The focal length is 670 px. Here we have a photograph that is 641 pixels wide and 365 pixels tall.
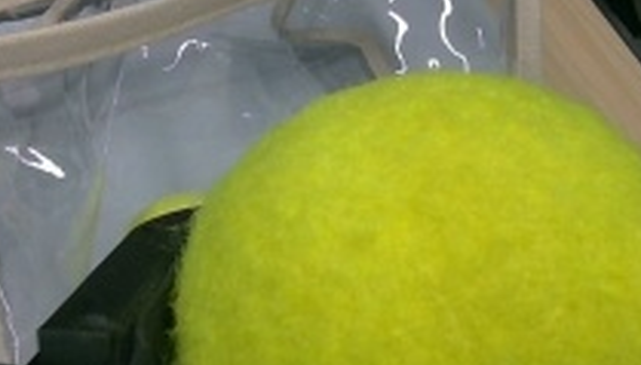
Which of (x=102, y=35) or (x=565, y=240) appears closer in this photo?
(x=565, y=240)

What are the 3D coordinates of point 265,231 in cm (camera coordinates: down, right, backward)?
(0.5, -0.5, -6.7)

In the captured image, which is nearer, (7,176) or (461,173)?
(461,173)

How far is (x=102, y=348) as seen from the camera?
67mm

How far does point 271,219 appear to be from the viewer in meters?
0.068

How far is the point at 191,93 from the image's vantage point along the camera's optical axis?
406 mm

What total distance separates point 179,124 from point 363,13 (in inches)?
5.31

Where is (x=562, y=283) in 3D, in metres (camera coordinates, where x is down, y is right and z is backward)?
(0.009, 0.022, -0.059)

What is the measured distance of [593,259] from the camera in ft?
0.200

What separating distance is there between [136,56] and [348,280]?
1.250 ft

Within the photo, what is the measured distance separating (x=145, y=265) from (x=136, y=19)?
9.9 cm

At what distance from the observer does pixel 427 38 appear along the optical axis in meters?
0.422

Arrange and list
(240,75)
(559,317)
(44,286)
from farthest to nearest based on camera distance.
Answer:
1. (240,75)
2. (44,286)
3. (559,317)

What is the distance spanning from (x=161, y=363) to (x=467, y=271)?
37 millimetres

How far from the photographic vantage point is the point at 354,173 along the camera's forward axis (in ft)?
0.220

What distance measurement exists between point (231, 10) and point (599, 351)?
148 mm

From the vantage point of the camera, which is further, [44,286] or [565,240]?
[44,286]

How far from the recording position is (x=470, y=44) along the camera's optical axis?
1.379 ft

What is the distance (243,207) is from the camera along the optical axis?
71mm

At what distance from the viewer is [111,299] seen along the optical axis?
0.243 ft

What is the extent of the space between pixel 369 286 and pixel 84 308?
0.032 m

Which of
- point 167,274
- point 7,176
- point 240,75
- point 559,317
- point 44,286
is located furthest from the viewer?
point 240,75

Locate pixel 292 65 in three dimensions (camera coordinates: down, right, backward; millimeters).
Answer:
(-72, -16, -420)
